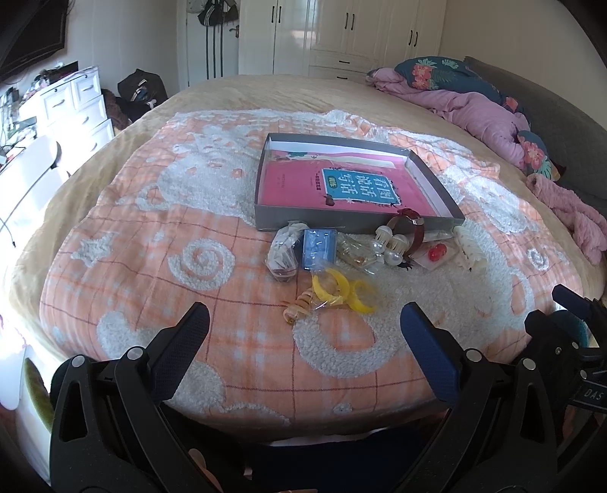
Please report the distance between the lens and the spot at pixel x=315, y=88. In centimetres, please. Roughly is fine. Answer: 101 centimetres
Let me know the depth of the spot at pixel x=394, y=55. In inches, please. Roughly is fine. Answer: 76 inches
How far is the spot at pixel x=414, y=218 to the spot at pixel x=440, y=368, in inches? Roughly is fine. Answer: 8 inches
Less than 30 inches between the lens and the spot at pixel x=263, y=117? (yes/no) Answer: Yes
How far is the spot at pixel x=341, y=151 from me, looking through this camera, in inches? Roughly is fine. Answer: 17 inches
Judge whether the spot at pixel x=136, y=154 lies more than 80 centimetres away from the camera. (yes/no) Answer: No
